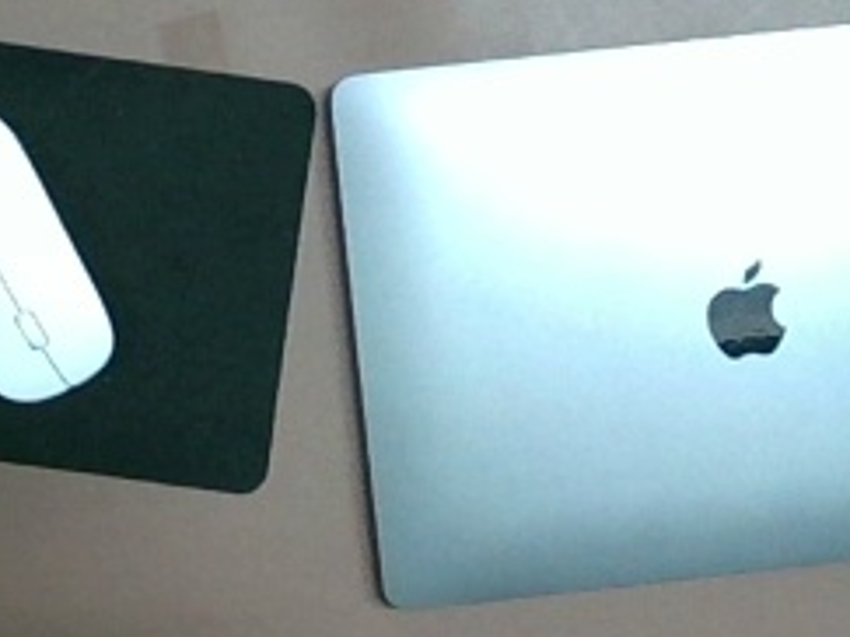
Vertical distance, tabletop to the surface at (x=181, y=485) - 0.0 inches
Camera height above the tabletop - 21.0 inches
